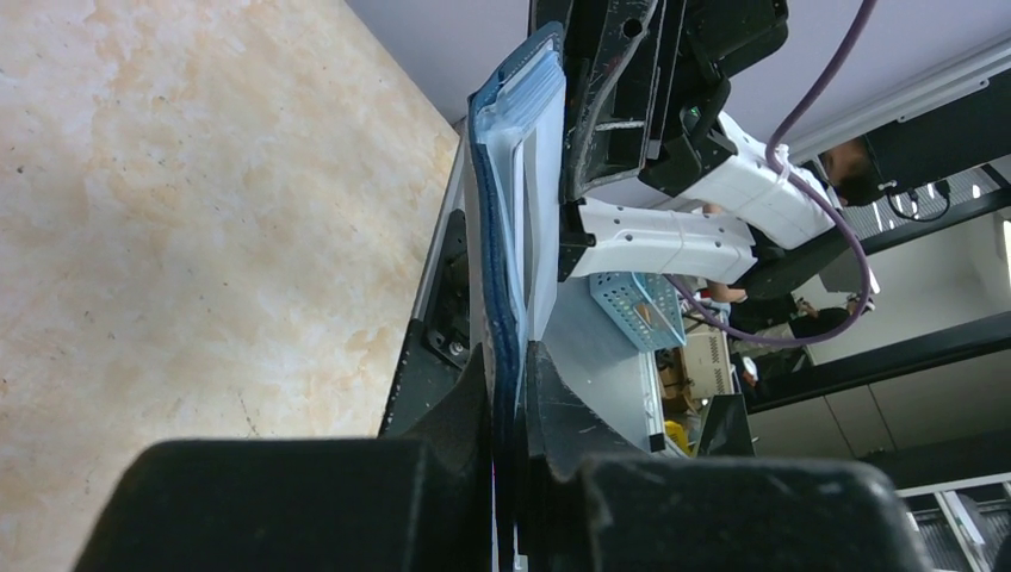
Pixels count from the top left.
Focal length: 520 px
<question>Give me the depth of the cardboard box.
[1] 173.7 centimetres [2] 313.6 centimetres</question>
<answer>[2]</answer>
